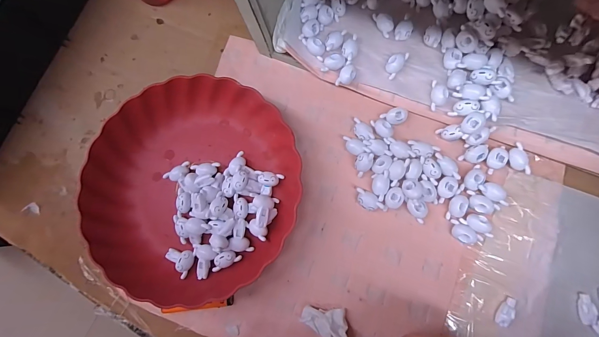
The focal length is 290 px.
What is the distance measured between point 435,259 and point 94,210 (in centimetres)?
38.2

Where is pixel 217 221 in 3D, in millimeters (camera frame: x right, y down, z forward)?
(-94, 61, 334)

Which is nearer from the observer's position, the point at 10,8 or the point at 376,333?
the point at 376,333

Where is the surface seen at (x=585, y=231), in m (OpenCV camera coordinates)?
(0.296, 0.065, 0.302)

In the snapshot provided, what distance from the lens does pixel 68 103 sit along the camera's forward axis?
41.1 centimetres

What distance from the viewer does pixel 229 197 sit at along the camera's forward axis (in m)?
0.342

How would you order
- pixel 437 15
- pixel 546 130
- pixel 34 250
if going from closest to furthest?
pixel 546 130 → pixel 437 15 → pixel 34 250

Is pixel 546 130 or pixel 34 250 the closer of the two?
pixel 546 130

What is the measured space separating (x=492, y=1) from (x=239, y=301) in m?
0.422

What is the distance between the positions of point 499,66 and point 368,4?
16.4 centimetres

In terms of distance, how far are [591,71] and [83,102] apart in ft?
2.020

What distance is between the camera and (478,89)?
307 mm

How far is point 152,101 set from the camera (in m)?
0.354

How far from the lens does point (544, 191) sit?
0.311 meters

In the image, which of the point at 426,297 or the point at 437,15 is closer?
the point at 426,297

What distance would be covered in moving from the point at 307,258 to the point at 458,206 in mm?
171

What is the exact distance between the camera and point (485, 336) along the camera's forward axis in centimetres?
29.2

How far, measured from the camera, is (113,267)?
0.312 m

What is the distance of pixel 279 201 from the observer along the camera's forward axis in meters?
0.338

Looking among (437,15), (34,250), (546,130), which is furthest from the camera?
(34,250)

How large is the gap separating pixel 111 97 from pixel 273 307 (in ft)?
1.170

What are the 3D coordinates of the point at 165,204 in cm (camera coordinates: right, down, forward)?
(-16.9, 4.5, 36.6)

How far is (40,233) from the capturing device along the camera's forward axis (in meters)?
0.390
